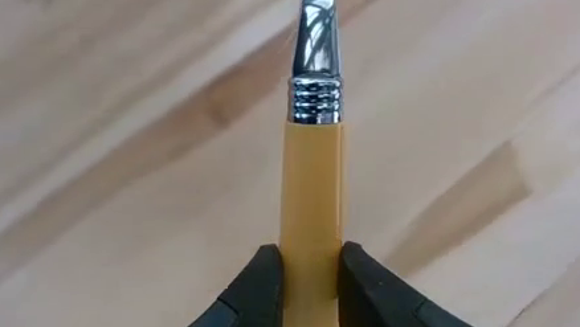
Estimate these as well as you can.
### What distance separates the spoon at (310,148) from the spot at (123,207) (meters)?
approx. 0.082 meters

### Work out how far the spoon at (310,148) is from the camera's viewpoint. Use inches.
approx. 3.7 inches

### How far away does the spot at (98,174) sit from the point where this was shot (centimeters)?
approx. 14.0 centimeters

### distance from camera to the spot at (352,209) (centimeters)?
approx. 17.6 centimeters

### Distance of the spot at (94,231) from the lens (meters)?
approx. 0.142 meters

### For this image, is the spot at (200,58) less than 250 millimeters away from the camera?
yes

